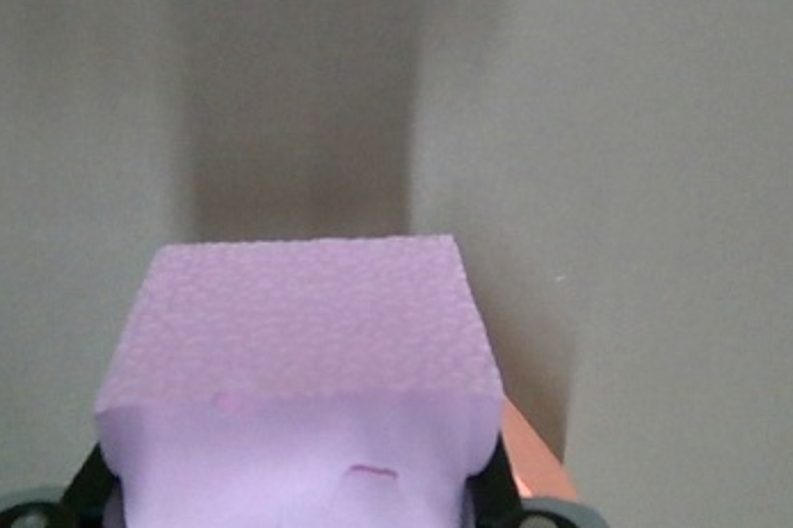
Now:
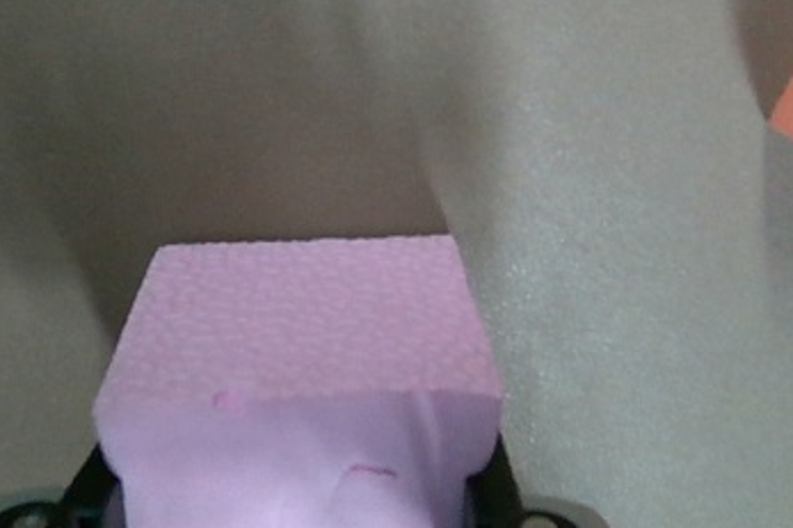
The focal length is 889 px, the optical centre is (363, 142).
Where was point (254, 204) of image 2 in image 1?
out of view
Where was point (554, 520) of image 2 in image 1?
on the gripper
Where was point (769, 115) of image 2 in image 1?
hidden
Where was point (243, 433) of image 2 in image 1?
moved
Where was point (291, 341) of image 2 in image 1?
moved
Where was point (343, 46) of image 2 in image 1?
[10, 336]
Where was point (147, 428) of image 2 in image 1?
moved
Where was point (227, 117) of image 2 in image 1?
out of view
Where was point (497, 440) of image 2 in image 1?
on the gripper
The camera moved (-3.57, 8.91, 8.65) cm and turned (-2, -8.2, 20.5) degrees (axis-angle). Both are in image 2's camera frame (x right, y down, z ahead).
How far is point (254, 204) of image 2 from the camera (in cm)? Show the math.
Same point in image 1: out of view, so can't triangulate
Depth by eye ≈ 18.1 cm
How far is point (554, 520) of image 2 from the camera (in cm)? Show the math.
Same point in image 1: it moves with the camera, so can't triangulate
Depth by eye ≈ 11.6 cm
